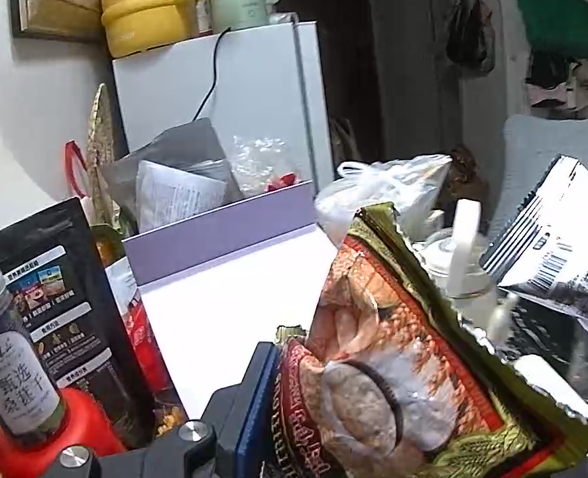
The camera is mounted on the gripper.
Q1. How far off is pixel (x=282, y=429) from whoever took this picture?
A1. roughly 0.083 metres

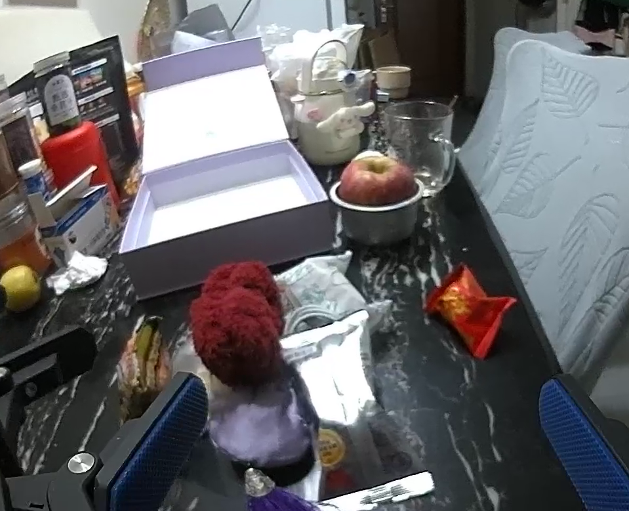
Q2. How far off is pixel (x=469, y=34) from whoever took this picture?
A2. roughly 3.321 metres

